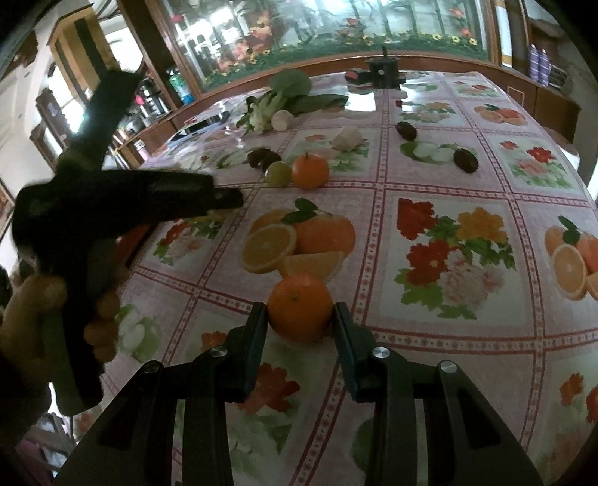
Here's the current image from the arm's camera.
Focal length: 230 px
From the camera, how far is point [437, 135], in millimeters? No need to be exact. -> 203 mm
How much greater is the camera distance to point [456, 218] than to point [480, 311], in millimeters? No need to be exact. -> 41 mm
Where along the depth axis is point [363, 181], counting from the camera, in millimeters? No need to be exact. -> 189 mm
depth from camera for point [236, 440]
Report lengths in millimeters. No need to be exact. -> 95 mm
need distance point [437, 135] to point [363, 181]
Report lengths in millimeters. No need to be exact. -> 125 mm
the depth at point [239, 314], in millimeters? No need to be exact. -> 148 mm
